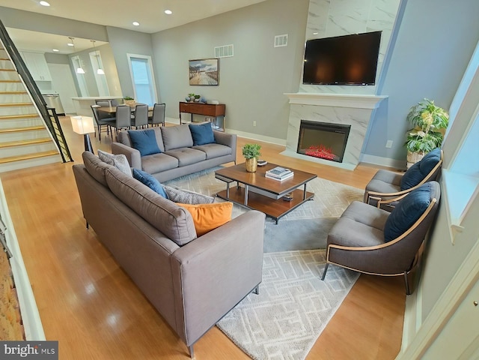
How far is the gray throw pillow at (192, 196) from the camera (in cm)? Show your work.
Opposite edges: (165, 192), (214, 200)
Physical size: about 34.4 cm
Apparent size = sqrt((214 - 165)^2 + (200 - 192)^2) = 50 px
Focal length: about 220 px
Distance = focal length * physical size / apparent size = 220 * 34.4 / 50 = 151.4 cm
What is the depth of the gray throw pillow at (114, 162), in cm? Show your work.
Opposite edges: (97, 151), (131, 169)
Physical size: about 33.6 cm
Apparent size = sqrt((131 - 97)^2 + (169 - 151)^2) = 38 px
Distance = focal length * physical size / apparent size = 220 * 33.6 / 38 = 194.5 cm
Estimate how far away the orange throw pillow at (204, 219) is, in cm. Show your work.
Opposite edges: (176, 204), (232, 203)
Physical size: about 33.0 cm
Apparent size = sqrt((232 - 176)^2 + (204 - 203)^2) = 56 px
Distance = focal length * physical size / apparent size = 220 * 33.0 / 56 = 129.6 cm
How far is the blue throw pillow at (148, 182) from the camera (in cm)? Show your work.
Opposite edges: (132, 169), (166, 192)
Physical size: about 30.4 cm
Apparent size = sqrt((166 - 132)^2 + (192 - 169)^2) = 41 px
Distance = focal length * physical size / apparent size = 220 * 30.4 / 41 = 163.1 cm
